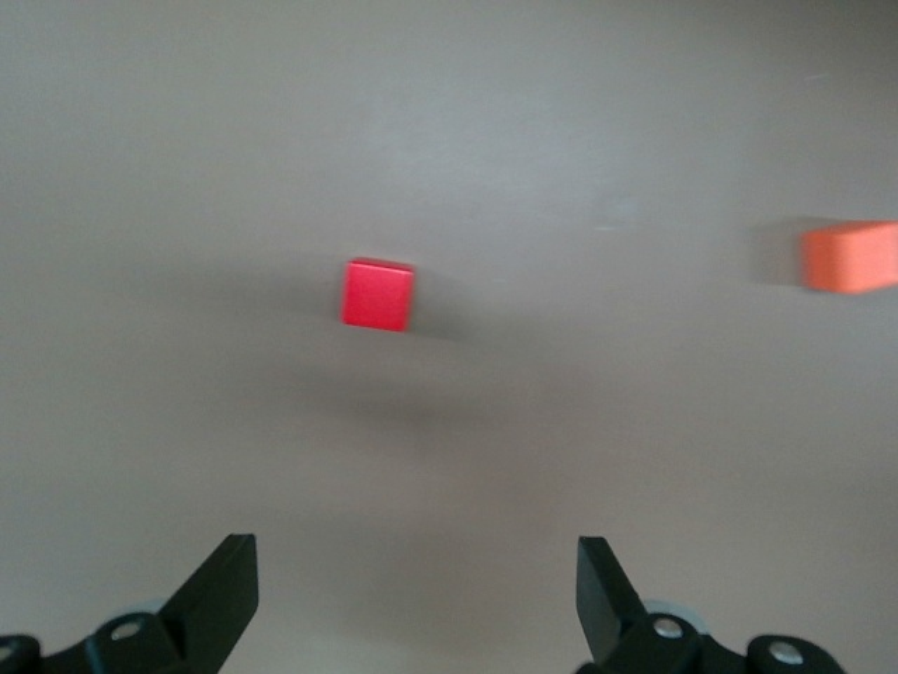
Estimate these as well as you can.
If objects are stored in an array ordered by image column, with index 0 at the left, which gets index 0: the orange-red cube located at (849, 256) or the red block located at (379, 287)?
The red block
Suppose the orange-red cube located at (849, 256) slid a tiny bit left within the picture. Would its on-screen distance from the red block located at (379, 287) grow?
No
